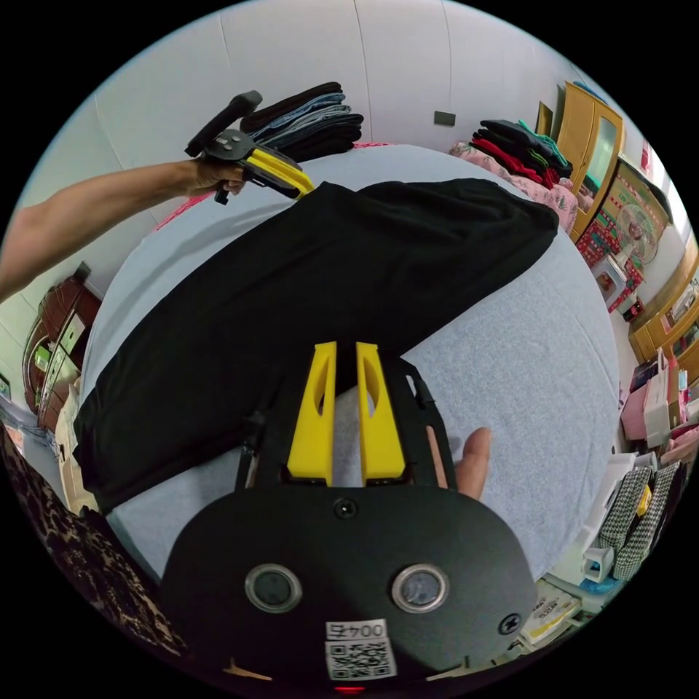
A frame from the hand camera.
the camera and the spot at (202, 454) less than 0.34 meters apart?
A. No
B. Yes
B
